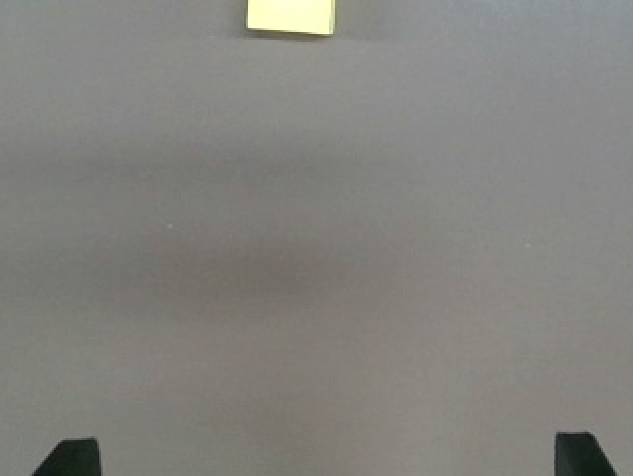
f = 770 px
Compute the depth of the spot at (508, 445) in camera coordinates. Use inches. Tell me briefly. Depth: 27.5 in.
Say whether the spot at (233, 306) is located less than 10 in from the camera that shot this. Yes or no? No
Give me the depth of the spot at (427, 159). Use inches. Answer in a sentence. Its depth is about 25.0 in.
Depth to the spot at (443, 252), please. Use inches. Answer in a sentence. Its depth is about 25.8 in.
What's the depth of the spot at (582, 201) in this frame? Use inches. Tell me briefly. 24.8 in.
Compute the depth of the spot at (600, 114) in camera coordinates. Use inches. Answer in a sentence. It's 24.0 in away.
